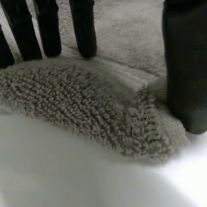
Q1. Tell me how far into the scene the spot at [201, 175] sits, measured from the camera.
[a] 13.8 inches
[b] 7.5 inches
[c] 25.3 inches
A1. b

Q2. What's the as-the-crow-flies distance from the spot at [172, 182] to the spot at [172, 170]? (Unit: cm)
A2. 1.0 centimetres

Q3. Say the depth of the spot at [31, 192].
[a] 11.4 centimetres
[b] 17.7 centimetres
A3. b

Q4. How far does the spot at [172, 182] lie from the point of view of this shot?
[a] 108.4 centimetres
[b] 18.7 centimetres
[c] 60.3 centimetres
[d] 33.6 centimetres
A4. b

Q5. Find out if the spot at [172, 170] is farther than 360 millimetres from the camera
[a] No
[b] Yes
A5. a

